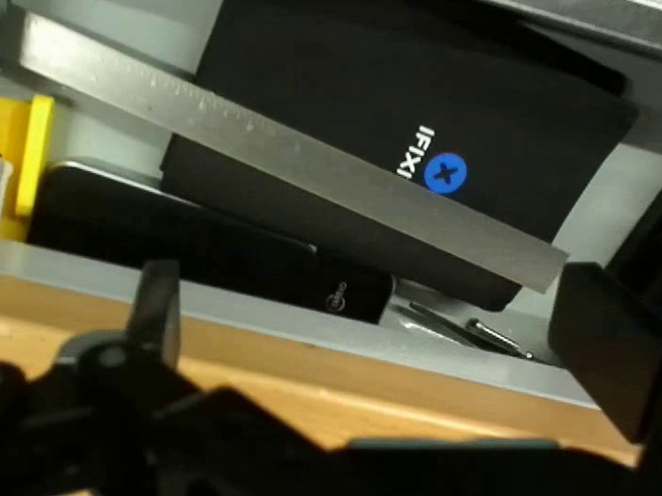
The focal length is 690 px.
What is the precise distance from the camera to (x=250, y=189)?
357 mm

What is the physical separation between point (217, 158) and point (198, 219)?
0.035 meters

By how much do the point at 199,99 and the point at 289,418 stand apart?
16.8 centimetres

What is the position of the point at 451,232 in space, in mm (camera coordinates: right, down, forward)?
(62, -8, 371)

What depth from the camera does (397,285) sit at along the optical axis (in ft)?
1.346

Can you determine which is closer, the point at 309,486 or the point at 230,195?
the point at 309,486

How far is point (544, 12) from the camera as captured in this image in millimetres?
313

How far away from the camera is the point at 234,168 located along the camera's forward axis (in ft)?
1.155

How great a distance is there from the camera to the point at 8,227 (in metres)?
0.347

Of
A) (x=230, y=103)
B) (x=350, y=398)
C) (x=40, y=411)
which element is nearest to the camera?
(x=40, y=411)

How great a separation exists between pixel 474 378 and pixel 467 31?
162 mm

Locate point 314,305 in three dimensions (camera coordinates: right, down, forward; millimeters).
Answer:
(-10, 32, 385)

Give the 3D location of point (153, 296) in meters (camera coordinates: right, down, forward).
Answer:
(-0.035, 0.010, 0.133)

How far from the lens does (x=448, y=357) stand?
13.08 inches

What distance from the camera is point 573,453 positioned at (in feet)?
0.326

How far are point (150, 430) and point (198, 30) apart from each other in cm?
29.2

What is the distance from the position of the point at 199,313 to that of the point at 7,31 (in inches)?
6.66

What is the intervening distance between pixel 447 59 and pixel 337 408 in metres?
0.181

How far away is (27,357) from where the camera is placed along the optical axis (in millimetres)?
218

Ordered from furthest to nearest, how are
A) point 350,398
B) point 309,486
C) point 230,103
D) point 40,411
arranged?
point 230,103 > point 350,398 > point 40,411 > point 309,486

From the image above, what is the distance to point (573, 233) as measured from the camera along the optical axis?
0.427 metres

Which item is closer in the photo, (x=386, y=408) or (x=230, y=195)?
(x=386, y=408)

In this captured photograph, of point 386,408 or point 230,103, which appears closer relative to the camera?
point 386,408
